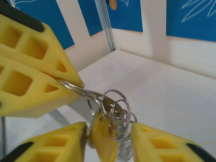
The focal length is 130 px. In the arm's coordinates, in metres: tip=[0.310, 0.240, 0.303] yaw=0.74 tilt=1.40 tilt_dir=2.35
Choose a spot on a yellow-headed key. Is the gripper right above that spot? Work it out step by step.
Yellow-headed key: pixel (102, 141)
Going straight down, the gripper lands at: (109, 128)
Gap right in the image ≈ -0.005 m
Gap up in the image ≈ -0.007 m
Image right, in the arm's axes = (cos(yaw), sin(yaw)) = (cos(0.74), sin(0.74)) = (0.738, 0.674)
Image up, in the arm's axes = (-sin(yaw), cos(yaw)) = (-0.674, 0.738)
Move = gap right × image right + gap up × image up = -0.005 × (0.738, 0.674) + (-0.007) × (-0.674, 0.738) = (0.001, -0.009) m
New position = tip + move = (0.310, 0.240) + (0.001, -0.009) = (0.311, 0.231) m
Distance to move = √(0.001² + (-0.009)²) = 0.009 m
Lined up (within 0.02 m)? 0.009 < 0.02, so yes
